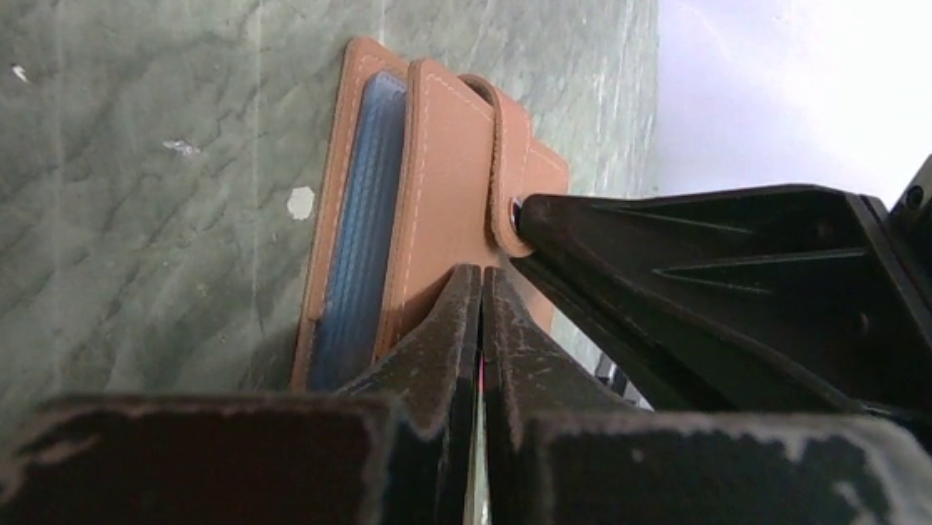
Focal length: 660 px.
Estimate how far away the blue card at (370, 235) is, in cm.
12.7
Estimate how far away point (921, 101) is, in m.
0.546
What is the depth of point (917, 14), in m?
0.518
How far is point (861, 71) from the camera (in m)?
0.552
